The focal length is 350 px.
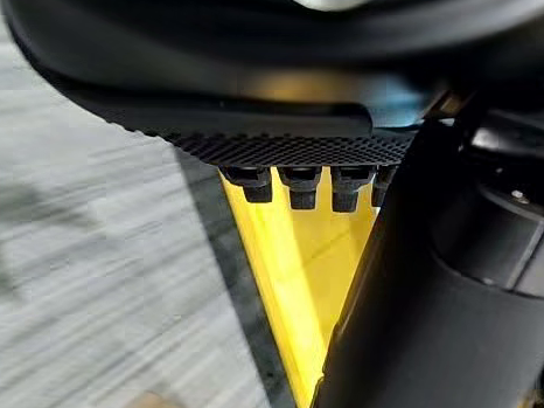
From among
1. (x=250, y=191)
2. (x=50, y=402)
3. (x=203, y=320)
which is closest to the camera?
(x=250, y=191)

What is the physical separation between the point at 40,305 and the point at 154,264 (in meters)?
0.18

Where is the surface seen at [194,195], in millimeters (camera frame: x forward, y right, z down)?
(758, -154, -14)

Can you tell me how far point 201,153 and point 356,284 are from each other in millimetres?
51

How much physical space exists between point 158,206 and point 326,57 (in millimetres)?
690

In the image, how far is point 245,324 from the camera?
858 millimetres

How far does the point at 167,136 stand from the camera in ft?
0.27

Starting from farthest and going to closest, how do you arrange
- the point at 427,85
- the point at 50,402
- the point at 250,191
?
1. the point at 50,402
2. the point at 250,191
3. the point at 427,85

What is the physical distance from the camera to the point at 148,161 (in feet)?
2.29

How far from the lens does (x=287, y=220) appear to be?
2.157ft

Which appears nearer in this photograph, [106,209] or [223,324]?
[106,209]

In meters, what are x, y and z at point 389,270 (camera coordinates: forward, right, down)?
(0.059, 0.021, 0.012)

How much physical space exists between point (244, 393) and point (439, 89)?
3.094 ft

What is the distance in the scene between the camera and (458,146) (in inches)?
2.10

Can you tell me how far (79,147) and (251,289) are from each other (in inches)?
18.06

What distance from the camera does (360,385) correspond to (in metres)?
0.07

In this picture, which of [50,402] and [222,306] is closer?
[50,402]

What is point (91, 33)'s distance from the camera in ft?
0.19

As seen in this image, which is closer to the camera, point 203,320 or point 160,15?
point 160,15

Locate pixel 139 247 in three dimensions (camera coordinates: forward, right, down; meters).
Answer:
(0.682, -0.236, 0.081)

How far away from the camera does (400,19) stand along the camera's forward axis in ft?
0.16

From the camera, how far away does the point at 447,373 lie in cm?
5.7

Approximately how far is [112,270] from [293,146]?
25.33 inches
